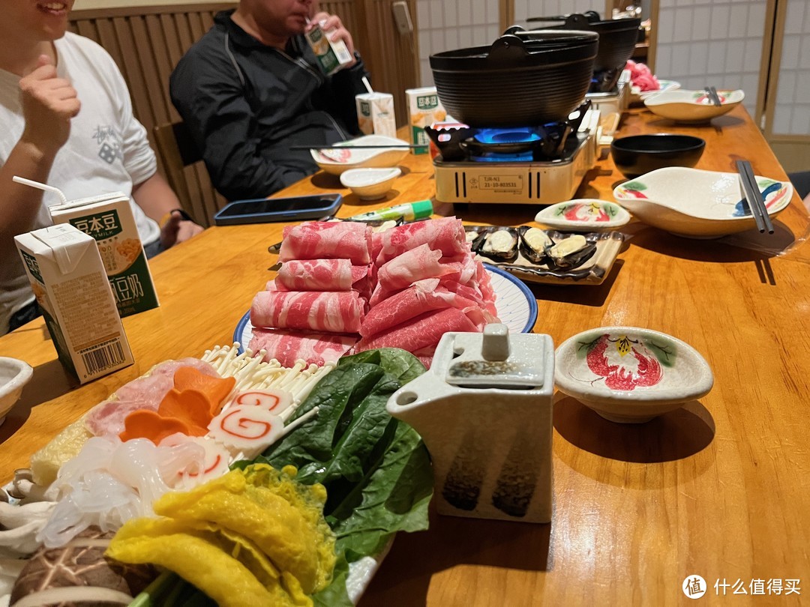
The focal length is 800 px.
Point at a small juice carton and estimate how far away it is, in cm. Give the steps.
Location: (75, 300)
Opposite edges: (44, 228), (106, 374)
Apparent size = √((106 − 44)² + (374 − 228)²) = 159 px
Real size ≈ 12.8 cm
Depth = focal length × real size ÷ apparent size = 800 × 12.8 ÷ 159 = 64.4 cm
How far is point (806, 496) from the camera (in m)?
0.493
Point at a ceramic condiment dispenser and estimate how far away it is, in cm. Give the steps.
Location: (486, 423)
Opposite edges: (475, 333), (499, 518)
Apparent size = √((499 − 475)² + (518 − 333)²) = 187 px
Real size ≈ 11.0 cm
Depth = focal length × real size ÷ apparent size = 800 × 11.0 ÷ 187 = 47.1 cm
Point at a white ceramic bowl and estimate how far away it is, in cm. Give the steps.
Location: (697, 201)
Opposite edges: (613, 195), (788, 204)
Apparent size = √((788 − 613)² + (204 − 195)²) = 175 px
Real size ≈ 19.0 cm
Depth = focal length × real size ÷ apparent size = 800 × 19.0 ÷ 175 = 86.9 cm
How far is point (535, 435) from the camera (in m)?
0.464
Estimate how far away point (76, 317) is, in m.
0.647
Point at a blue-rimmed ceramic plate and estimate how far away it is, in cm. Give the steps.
Location: (505, 305)
Opposite edges: (233, 332), (535, 300)
Apparent size = √((535 − 233)² + (332 − 300)²) = 304 px
Real size ≈ 25.6 cm
Depth = focal length × real size ÷ apparent size = 800 × 25.6 ÷ 304 = 67.4 cm
